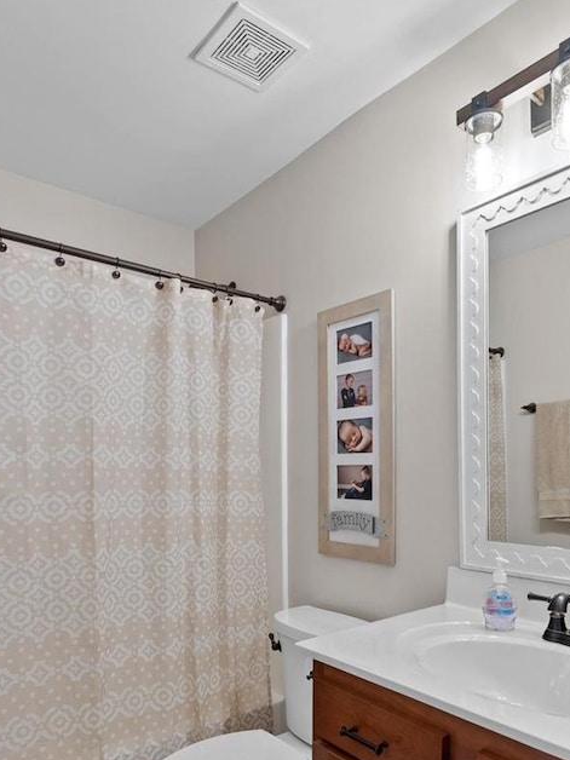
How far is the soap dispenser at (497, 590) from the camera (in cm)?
132.6
